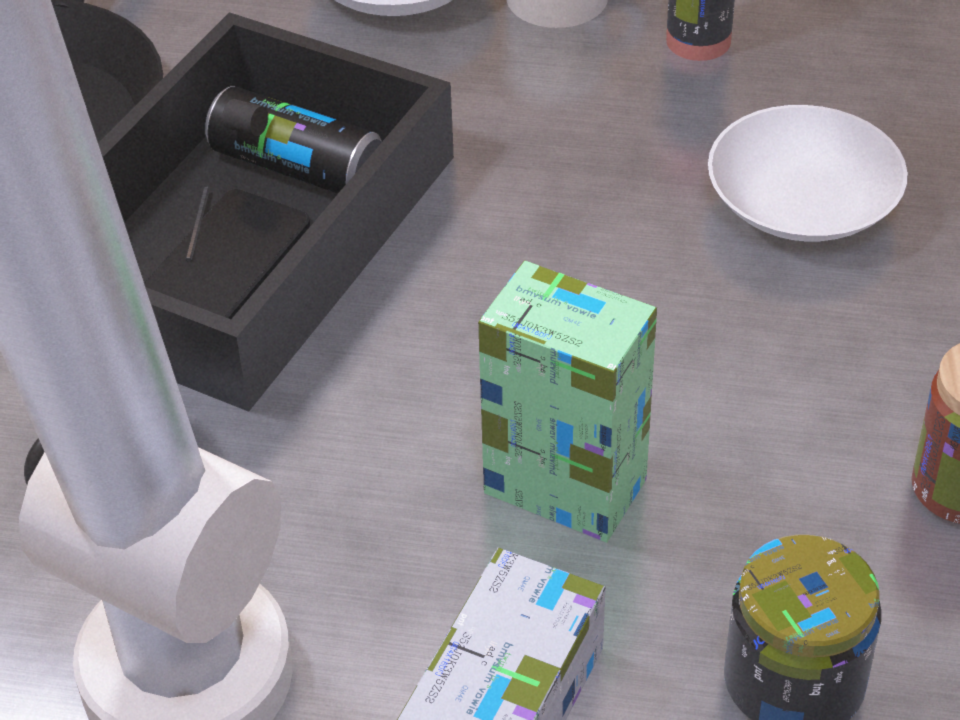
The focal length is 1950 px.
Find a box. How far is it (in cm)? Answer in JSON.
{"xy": [566, 398], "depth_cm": 118.6}
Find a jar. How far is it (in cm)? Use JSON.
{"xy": [802, 631], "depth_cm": 110.1}
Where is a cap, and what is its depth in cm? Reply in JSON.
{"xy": [245, 117], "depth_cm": 146.2}
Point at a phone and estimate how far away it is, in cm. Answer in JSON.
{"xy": [230, 252], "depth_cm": 144.7}
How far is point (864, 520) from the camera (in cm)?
127.5
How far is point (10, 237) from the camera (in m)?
0.845
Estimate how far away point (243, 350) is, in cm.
131.4
